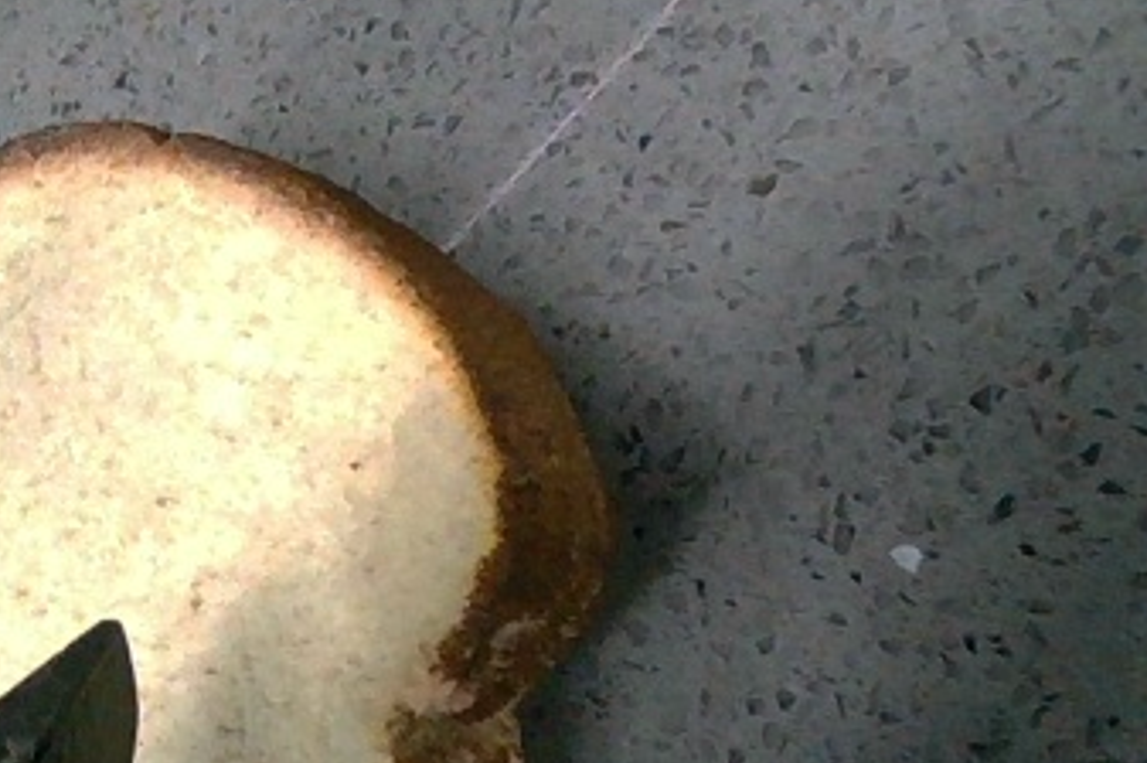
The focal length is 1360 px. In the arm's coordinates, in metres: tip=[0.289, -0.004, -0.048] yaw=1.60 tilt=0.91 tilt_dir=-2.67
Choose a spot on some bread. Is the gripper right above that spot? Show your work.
Bread: pixel (148, 546)
Going straight down, the gripper lands at: (823, 678)
Offset right in the picture ≈ -0.055 m
Offset up in the picture ≈ 0.012 m
Picture right, in the arm's axes = (cos(yaw), sin(yaw)) = (cos(1.60), sin(1.60)) = (-0.029, 1.000)
Picture up, in the arm's axes = (-sin(yaw), cos(yaw)) = (-1.000, -0.029)
Move = offset right × picture right + offset up × picture up = -0.055 × (-0.029, 1.000) + 0.012 × (-1.000, -0.029) = (-0.010, -0.055) m
New position = tip + move = (0.289, -0.004) + (-0.010, -0.055) = (0.279, -0.059) m
Length of the move = √((-0.010)² + (-0.055)²) = 0.056 m
Lined up (within 0.02 m)? 0.056 ≥ 0.02, so no
